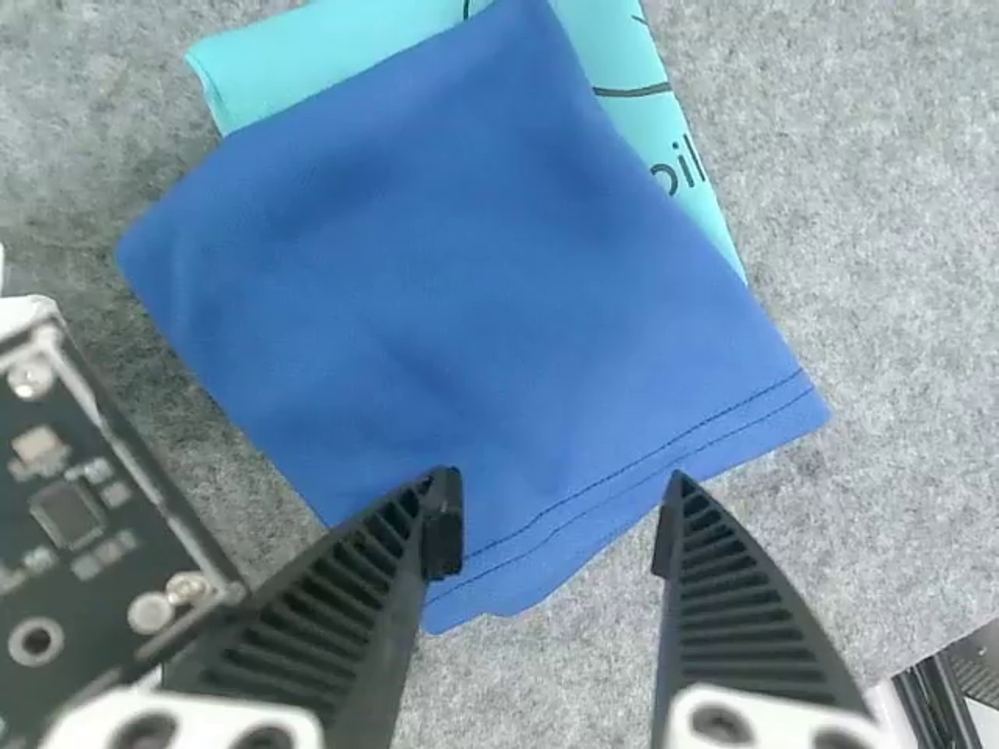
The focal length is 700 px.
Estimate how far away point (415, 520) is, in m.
0.12
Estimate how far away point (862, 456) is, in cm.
29.7
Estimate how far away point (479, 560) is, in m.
0.22
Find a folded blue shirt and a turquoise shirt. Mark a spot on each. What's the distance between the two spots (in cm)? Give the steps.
Folded blue shirt: at (455, 311), depth ≈ 20.7 cm
Turquoise shirt: at (311, 56), depth ≈ 21.4 cm
Difference across the image ≈ 8.9 cm
Depth difference = 21.4 − 20.7 = 0.7 cm
Total distance = √(difference across the image² + depth difference²) = √(8.9² + 0.7²) = 8.9 cm
